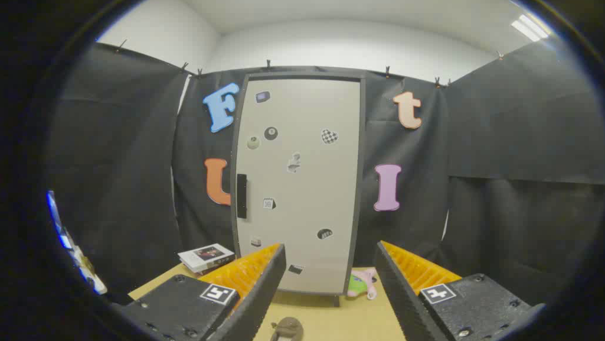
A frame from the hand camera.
(1) I want to know how far the spot at (362, 150) is from the camera. Use cm.
Solution: about 53.5cm
(2) Between the spot at (391, 65) and the spot at (408, 245), what's the distance in cm?
Solution: about 148.5cm
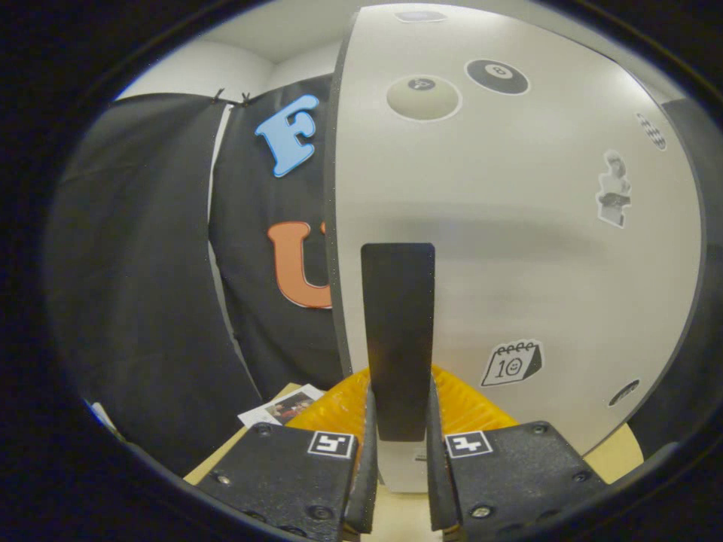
(3) I want to know how far the spot at (262, 193) is from the camera. Use cm.
Solution: about 77.5cm
(4) Between the spot at (417, 362) and the spot at (228, 292), what's the distance in cm?
Solution: about 91.1cm
